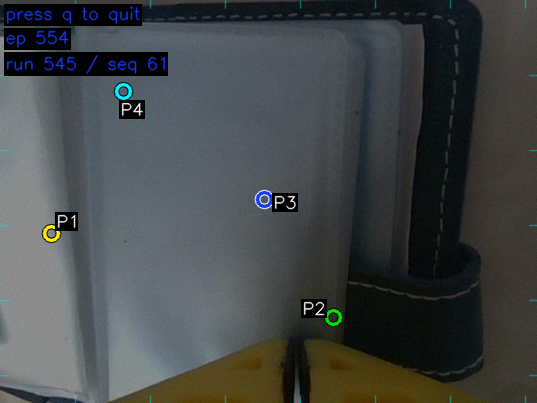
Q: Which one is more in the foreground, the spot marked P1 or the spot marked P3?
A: The spot marked P3.
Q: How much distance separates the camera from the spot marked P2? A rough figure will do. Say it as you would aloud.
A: Eighty-seven millimetres.
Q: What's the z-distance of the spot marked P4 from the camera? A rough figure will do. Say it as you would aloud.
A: Ninety-six millimetres.
